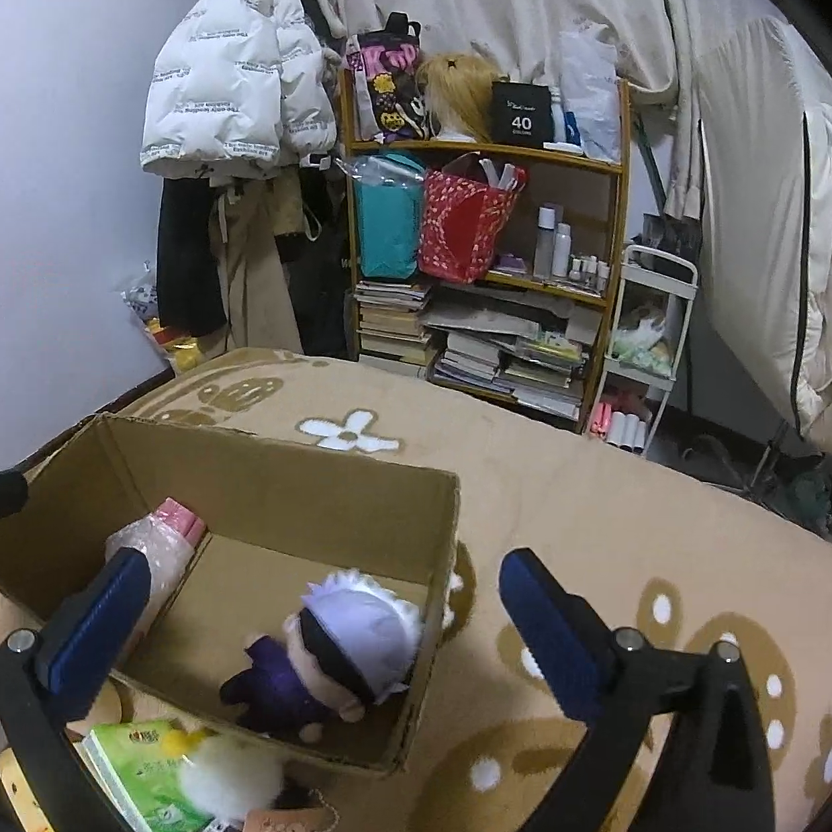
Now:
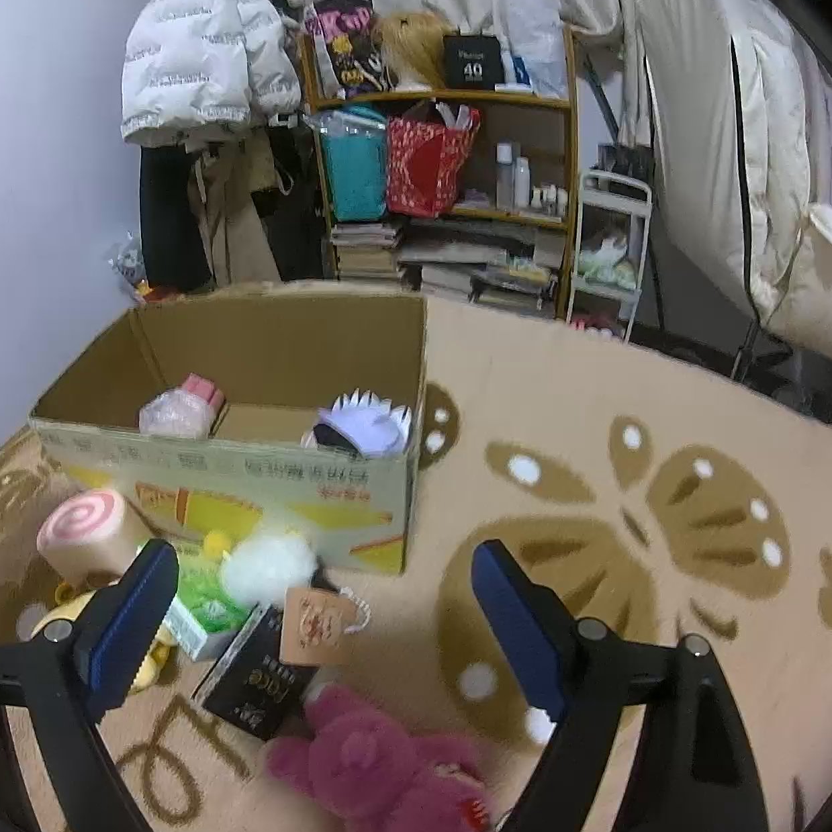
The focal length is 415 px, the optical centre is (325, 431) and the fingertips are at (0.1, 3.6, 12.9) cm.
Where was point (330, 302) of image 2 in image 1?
[340, 460]
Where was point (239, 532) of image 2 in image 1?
[201, 731]
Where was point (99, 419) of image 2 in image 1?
[55, 552]
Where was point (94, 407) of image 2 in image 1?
[53, 532]
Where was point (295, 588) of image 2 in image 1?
[256, 810]
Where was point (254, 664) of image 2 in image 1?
out of view
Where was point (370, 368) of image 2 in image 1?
[380, 535]
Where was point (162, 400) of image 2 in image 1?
[132, 529]
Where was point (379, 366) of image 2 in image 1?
[391, 534]
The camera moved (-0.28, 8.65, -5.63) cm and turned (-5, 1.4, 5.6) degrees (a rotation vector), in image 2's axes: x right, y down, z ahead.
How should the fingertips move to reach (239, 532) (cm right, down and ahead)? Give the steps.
Match in image 1: (201, 731)
Lens distortion: too large to triangulate
Depth ≈ 24.3 cm
Right of the camera ≈ -5.2 cm
Down from the camera ≈ 6.2 cm
Offset = (right, down, depth) - fingertips = (-5.2, 6.2, 24.3) - (0.1, 3.6, 12.9) = (-5.3, 2.6, 11.4) cm
If I closed now, would that point be between the fingertips? no
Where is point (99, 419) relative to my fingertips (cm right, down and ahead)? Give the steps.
Match in image 1: (55, 552)
Lens distortion: too large to triangulate
Depth ≈ 29.5 cm
Right of the camera ≈ -18.0 cm
Down from the camera ≈ -1.0 cm
Offset = (right, down, depth) - fingertips = (-18.0, -1.0, 29.5) - (0.1, 3.6, 12.9) = (-18.1, -4.6, 16.6) cm
If I closed now, would that point be between the fingertips? no
